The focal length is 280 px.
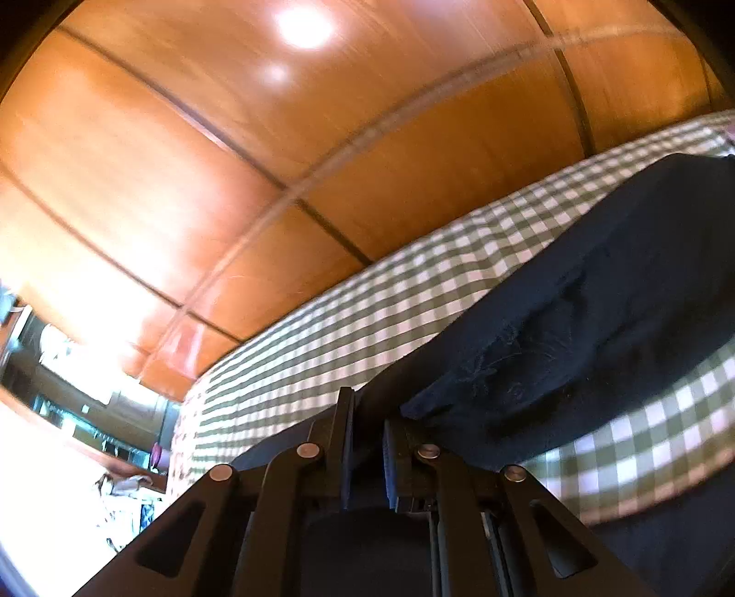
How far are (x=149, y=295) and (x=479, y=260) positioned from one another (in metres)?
0.64

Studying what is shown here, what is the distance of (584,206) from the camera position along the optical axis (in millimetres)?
196

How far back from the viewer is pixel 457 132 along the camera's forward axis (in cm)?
26.8

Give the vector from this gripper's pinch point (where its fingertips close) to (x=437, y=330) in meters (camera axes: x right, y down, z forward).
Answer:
(0.064, -0.025, 0.122)

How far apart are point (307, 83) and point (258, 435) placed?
0.46 metres

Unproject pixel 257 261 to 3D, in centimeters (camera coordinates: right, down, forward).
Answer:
(-17.9, -9.3, 43.7)

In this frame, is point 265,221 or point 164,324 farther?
point 164,324

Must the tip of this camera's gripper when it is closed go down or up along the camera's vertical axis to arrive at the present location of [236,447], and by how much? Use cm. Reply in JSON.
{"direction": "down", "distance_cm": 17.3}

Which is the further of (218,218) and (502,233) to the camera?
(218,218)

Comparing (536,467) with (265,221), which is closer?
(536,467)

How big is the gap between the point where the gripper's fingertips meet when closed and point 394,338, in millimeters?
158

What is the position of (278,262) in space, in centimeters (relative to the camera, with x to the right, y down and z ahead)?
(-14.2, -9.0, 43.8)

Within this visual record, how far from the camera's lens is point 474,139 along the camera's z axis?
272 millimetres

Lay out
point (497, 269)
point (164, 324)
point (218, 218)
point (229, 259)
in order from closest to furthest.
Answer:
point (497, 269) → point (218, 218) → point (229, 259) → point (164, 324)

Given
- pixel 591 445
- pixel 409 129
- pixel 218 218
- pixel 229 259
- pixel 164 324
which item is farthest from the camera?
pixel 164 324

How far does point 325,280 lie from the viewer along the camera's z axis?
0.47 metres

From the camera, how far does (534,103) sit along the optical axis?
0.715 feet

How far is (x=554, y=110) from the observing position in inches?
8.59

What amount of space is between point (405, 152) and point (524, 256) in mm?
186

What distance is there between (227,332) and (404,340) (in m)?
0.48

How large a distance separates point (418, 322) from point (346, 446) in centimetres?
20.3

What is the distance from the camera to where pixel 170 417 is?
106.53 inches

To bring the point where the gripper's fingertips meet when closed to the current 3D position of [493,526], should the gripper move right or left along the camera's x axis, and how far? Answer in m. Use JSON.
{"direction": "right", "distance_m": 0.034}

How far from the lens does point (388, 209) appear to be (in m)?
0.36

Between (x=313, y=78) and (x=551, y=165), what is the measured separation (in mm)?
316

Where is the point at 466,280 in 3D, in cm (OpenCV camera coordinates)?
(9.6, -3.6, 25.6)

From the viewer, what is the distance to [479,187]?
1.060 ft
